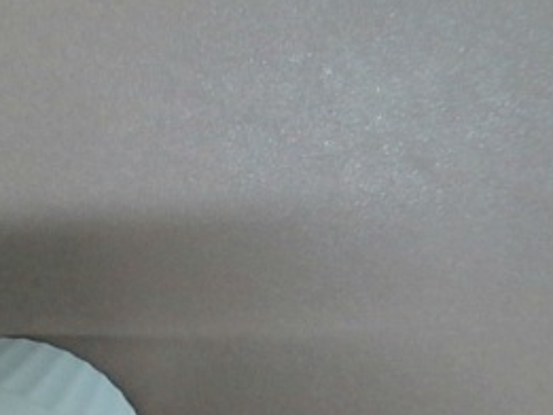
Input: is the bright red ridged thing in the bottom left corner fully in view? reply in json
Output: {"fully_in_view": false, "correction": "the ridged thing in the bottom left corner is whitish, not bright red"}
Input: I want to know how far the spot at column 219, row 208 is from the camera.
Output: 20.5cm
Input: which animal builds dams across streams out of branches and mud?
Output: beavers build dams out of branches and mud.
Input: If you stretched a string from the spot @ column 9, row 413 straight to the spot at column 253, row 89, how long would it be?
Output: 10.0cm
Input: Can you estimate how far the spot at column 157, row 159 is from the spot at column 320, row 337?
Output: 6.1cm
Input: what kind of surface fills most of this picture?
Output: it's a plain, dull grey-brown surface with a slight sheen and a shadow across it.
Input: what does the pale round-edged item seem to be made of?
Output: it's hard to be sure, but it could be paper or plastic.
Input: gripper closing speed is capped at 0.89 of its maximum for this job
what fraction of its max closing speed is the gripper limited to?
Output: 0.89 of maximum
